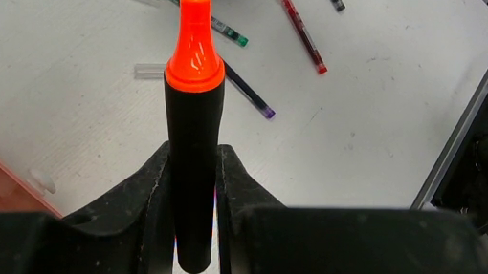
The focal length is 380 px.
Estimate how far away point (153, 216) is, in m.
0.080
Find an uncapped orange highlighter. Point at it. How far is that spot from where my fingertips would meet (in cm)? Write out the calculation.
Where the fingertips would meet: at (198, 151), depth ≈ 14.9 cm
Uncapped orange highlighter: at (192, 136), depth ≈ 10.9 cm
Forward = object depth - fingertip depth = 10.9 - 14.9 = -4.0 cm
Right of the fingertips ≈ 0.0 cm
Down from the fingertips ≈ -0.9 cm
Total distance = √(forward² + right² + down²) = √((-4.0)² + 0.0² + (-0.9)²) = 4.1 cm
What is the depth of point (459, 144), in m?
0.468
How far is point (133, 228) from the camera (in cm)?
6.7
